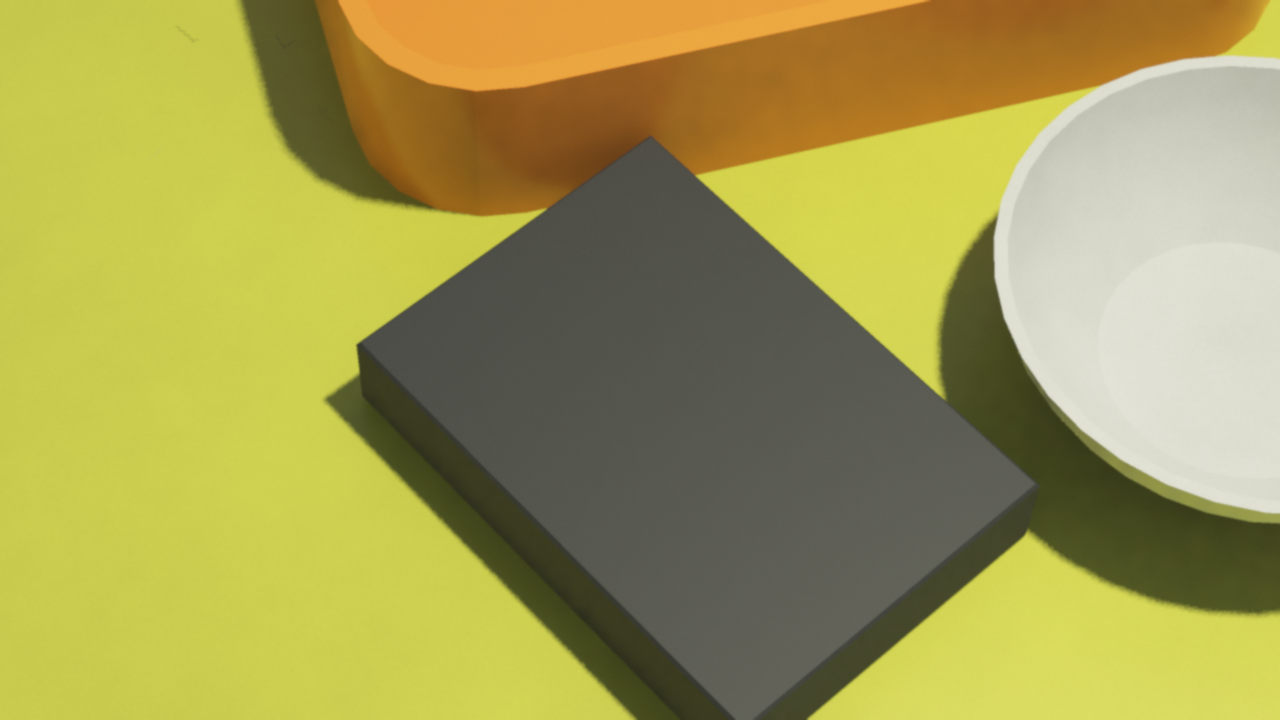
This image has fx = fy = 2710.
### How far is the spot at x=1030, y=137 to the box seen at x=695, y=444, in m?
Somewhere around 0.136 metres.

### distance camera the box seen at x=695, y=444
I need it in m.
Somewhere near 0.594 metres.

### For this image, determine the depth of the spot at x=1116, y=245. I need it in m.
0.643 metres or so.

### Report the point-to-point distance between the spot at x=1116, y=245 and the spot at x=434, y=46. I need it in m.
~0.176 metres

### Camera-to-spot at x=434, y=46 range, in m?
0.678 metres, roughly.

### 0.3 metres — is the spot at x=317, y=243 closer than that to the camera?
no

